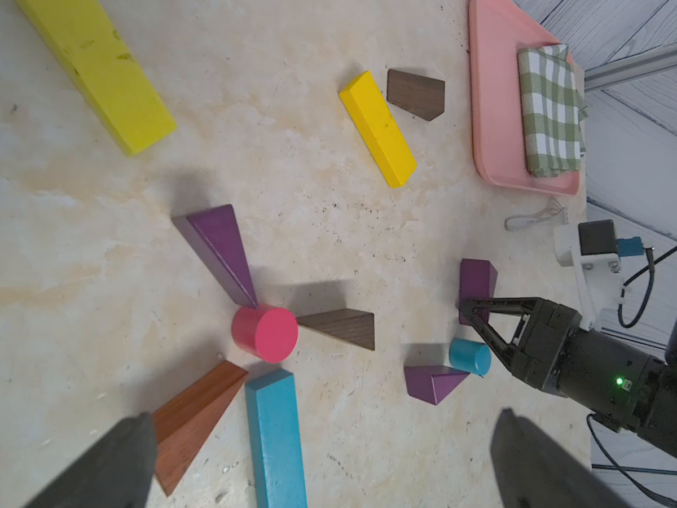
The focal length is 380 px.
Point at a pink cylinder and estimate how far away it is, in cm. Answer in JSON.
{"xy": [267, 332], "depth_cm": 21.8}
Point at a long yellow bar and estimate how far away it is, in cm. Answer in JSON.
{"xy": [91, 51], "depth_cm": 18.2}
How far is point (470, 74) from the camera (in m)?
0.44
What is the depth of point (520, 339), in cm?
33.0
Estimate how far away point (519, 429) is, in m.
0.08
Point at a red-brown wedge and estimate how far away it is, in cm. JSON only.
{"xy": [203, 411], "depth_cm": 19.4}
